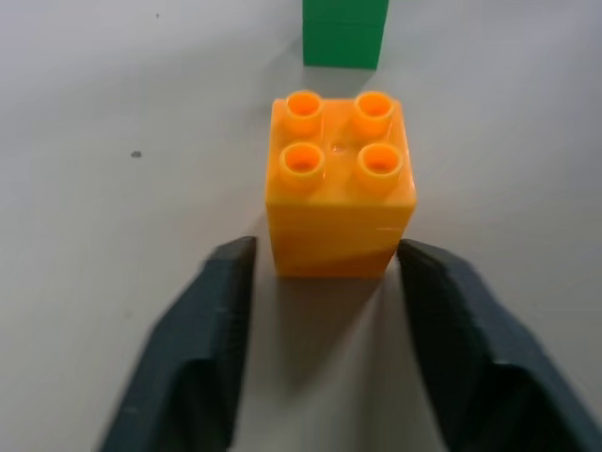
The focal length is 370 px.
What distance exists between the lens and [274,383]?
91 millimetres

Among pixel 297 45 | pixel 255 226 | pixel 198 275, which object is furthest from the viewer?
pixel 297 45

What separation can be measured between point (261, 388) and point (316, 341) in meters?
0.018

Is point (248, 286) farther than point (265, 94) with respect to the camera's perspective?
No

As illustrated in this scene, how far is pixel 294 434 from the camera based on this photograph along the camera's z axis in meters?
0.085

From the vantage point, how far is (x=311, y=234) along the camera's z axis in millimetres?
91

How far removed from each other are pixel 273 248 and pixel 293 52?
105 mm

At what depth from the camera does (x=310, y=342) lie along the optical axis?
95 millimetres

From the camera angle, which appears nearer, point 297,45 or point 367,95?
point 367,95

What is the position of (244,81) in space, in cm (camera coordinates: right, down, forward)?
(-2.4, -6.1, 15.5)

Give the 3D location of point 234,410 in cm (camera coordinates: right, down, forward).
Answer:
(-1.4, 3.8, 7.6)

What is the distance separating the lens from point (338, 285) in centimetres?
10.1

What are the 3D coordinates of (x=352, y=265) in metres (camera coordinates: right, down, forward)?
(0.014, 0.010, 0.102)

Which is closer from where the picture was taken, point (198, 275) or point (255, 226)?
point (198, 275)

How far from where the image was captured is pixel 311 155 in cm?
8.3

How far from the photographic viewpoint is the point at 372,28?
0.139 metres

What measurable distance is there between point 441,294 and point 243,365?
0.047 meters

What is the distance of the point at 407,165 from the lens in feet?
0.277

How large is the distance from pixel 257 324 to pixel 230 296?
0.029 meters

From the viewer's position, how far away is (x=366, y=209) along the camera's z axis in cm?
8.0

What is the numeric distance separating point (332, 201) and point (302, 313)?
0.035 m

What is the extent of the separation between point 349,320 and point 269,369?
0.024 metres

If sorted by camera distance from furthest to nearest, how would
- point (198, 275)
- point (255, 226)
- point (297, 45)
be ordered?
point (297, 45) > point (255, 226) > point (198, 275)
